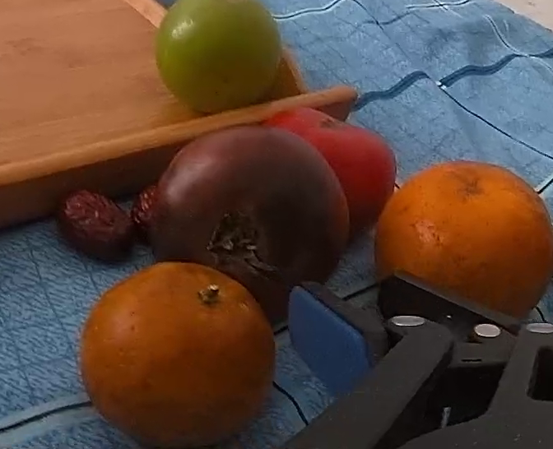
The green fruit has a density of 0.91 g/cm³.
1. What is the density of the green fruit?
The green fruit's density is 0.91 g/cm³.
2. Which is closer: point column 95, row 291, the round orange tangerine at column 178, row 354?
round orange tangerine at column 178, row 354
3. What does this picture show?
It shows a black gripper close to an assortment of fruit on a blue cloth, next to a wooden tray.
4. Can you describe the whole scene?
Several fruits sit on a blue patterned cloth beside a wooden tray, including two orange citrus fruits, a large dark purplish-brown round one, a red one and two wrinkled dark red dried ones. A round green fruit rests at the edge of the tray. A black gripper with a blue pad reaches in from the lower right.
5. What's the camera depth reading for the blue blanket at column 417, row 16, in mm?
427
